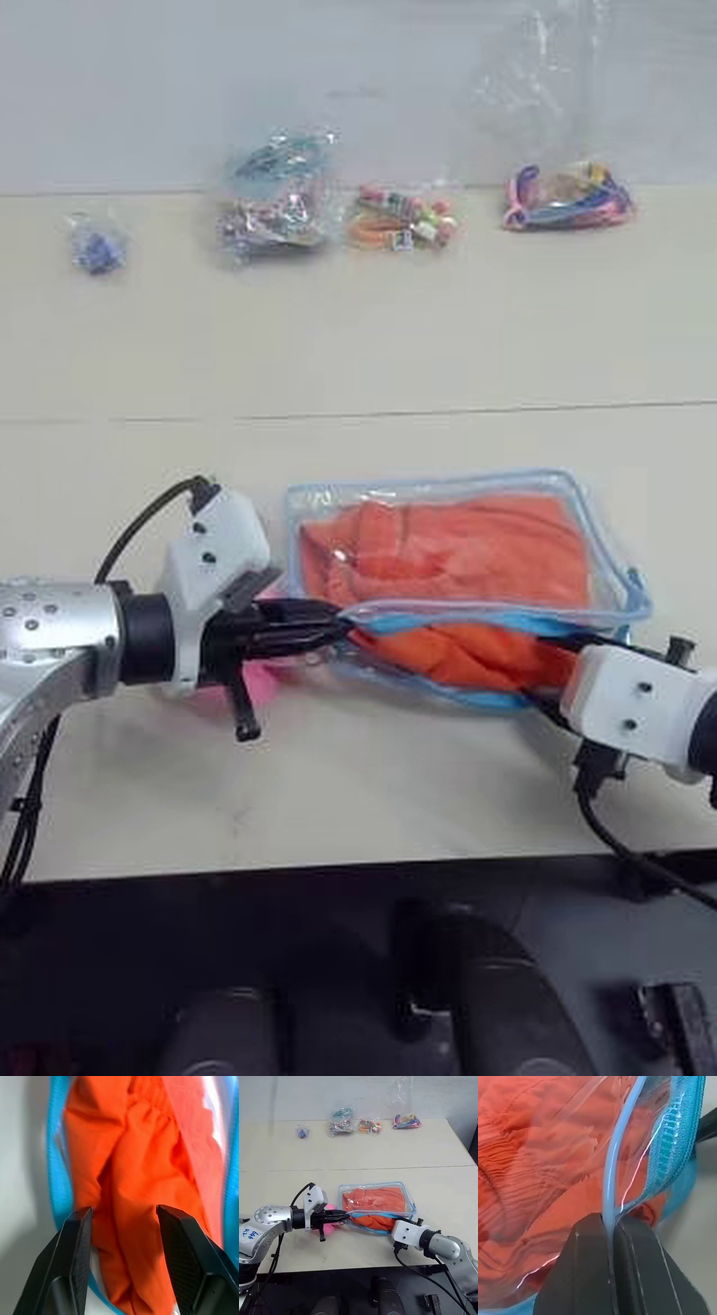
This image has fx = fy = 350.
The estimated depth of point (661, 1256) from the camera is 7.2 cm.
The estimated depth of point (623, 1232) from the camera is 8.0 cm.
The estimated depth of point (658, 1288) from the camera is 6.4 cm.
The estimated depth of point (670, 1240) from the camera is 20.9 cm.
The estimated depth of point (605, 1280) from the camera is 6.6 cm.
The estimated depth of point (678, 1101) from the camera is 11.8 cm.
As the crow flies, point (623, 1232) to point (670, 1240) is 13.6 cm.
